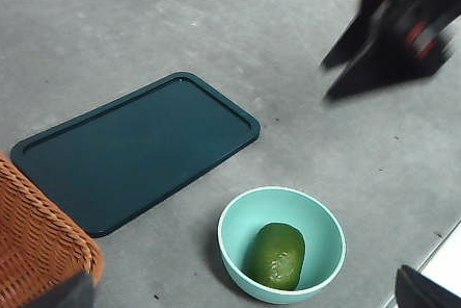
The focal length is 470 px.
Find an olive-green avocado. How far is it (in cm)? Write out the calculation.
Pixel: (278, 255)
Endpoints: (248, 249), (302, 261)
Size in the image = √((302 − 248)² + (261 − 249)²) = 55 px
True size ≈ 5.1 cm
Depth = focal length × true size ÷ size in the image = 470 × 5.1 ÷ 55 = 43.6 cm
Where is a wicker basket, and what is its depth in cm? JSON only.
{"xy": [0, 262], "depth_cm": 42.6}
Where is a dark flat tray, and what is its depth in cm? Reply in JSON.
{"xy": [136, 146], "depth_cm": 55.6}
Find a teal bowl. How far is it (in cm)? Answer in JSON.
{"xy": [309, 217], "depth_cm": 47.7}
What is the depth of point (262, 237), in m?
0.450
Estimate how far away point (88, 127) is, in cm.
56.5
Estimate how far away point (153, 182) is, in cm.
52.3
